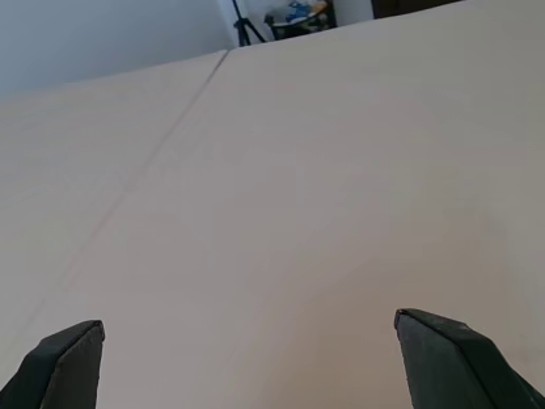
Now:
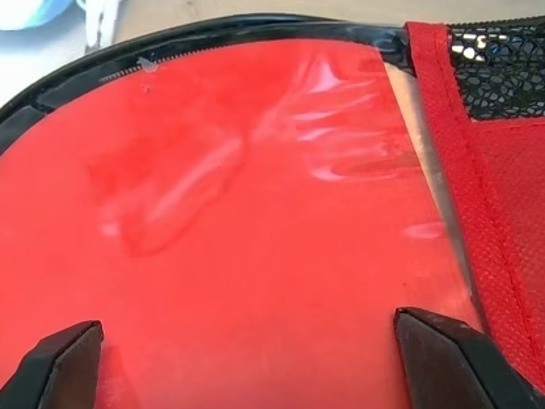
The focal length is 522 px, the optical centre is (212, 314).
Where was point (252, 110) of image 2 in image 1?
out of view
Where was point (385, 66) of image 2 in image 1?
out of view
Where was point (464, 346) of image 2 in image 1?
on the gripper
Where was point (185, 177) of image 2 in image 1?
out of view
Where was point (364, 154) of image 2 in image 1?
out of view
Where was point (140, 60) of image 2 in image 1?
out of view
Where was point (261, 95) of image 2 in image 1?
out of view
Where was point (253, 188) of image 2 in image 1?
out of view
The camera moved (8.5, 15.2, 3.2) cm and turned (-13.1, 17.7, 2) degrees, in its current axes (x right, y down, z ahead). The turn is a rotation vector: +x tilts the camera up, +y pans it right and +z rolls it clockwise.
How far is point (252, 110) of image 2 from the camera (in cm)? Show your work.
Same point in image 1: out of view, so can't triangulate
Depth by eye ≈ 17.4 cm
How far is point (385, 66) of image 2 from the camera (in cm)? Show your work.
Same point in image 1: out of view, so can't triangulate
Depth by eye ≈ 17.4 cm
